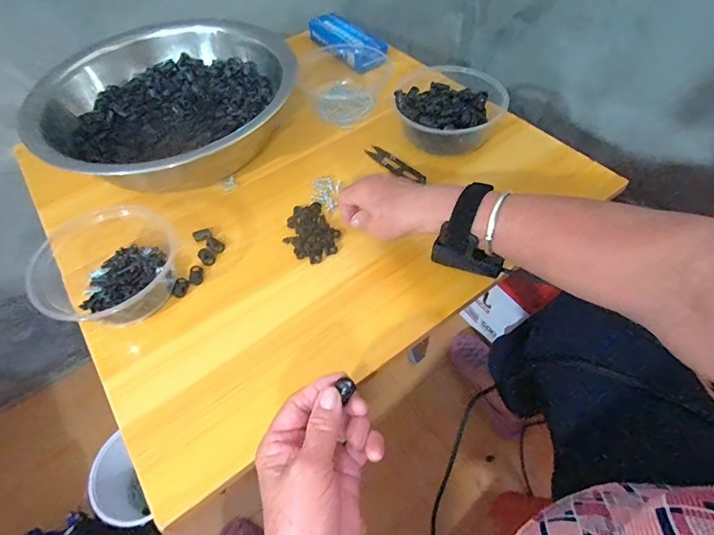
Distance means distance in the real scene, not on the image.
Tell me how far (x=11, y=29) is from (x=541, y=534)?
30.26 inches

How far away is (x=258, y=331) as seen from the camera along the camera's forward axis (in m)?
0.40

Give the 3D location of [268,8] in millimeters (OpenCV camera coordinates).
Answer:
(-157, -458, 729)

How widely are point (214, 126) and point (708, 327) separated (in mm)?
570

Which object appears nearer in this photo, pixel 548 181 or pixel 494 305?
pixel 548 181

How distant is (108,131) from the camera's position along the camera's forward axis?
1.806 ft

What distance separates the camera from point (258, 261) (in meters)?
0.45

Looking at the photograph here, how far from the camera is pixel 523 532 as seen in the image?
0.33 m

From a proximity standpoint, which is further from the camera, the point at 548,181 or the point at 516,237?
the point at 548,181

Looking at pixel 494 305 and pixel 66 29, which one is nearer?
pixel 66 29

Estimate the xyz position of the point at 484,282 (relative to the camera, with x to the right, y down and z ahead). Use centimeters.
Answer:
(12.7, 1.6, 41.6)

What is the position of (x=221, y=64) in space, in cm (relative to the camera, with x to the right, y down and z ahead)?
(-20.6, -30.8, 62.5)

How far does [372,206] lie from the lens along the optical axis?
0.41 meters

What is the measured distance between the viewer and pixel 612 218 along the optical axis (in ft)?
0.97

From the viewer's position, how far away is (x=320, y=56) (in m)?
0.65

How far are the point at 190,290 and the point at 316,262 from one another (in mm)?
136

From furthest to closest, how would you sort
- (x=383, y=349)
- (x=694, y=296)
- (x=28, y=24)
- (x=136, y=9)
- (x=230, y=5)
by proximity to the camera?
(x=230, y=5), (x=136, y=9), (x=28, y=24), (x=383, y=349), (x=694, y=296)

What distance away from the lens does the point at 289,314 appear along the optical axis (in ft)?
1.35

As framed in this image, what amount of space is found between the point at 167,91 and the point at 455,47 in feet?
2.13

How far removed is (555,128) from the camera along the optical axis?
96.7cm

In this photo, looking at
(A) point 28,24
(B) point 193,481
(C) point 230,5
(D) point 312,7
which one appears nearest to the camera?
(B) point 193,481

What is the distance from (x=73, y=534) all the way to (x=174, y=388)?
56.1 centimetres

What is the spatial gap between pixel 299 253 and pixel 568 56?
0.70m
